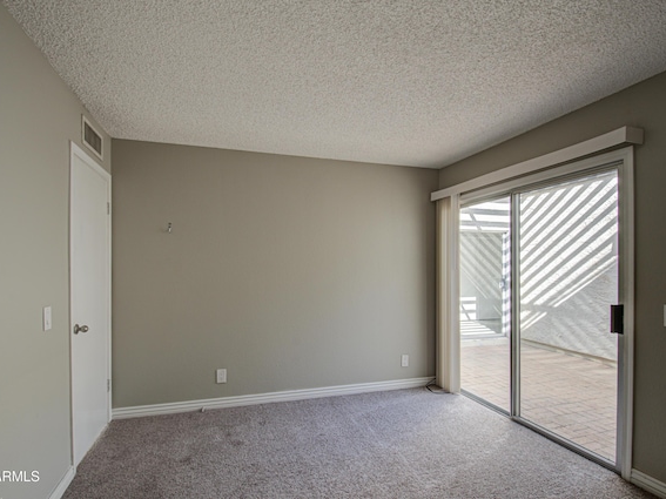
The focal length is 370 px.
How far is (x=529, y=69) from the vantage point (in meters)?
2.15

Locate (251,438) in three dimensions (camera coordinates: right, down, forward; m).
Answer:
(-0.65, 1.51, 2.92)

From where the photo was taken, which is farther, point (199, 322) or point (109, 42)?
point (199, 322)

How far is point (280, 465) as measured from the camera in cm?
253

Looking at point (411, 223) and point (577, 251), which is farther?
point (411, 223)

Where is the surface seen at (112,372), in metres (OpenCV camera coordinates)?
(-1.97, 1.10, 3.27)

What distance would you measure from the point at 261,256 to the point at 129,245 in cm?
120

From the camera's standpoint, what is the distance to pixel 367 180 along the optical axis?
4.10 meters

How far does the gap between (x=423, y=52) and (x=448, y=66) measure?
0.23 metres

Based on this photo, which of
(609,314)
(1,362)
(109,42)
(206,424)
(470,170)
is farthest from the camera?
(470,170)

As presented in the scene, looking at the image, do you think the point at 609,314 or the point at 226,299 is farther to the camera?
the point at 226,299

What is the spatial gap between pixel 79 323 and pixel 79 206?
80 centimetres

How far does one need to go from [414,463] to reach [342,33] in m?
2.72

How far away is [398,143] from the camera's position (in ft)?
11.4

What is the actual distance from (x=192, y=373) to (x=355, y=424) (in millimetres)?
1599

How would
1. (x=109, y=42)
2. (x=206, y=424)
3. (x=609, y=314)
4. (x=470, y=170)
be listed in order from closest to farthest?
(x=109, y=42)
(x=609, y=314)
(x=206, y=424)
(x=470, y=170)

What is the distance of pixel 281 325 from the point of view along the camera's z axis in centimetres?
377

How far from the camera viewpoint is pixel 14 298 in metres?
1.67

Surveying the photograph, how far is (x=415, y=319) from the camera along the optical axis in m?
4.23

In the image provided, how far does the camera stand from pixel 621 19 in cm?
170

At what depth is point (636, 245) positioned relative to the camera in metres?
2.33

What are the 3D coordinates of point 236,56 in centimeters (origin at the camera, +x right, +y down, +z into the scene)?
(-53, -107, 203)

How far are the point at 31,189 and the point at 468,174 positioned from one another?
3601 mm
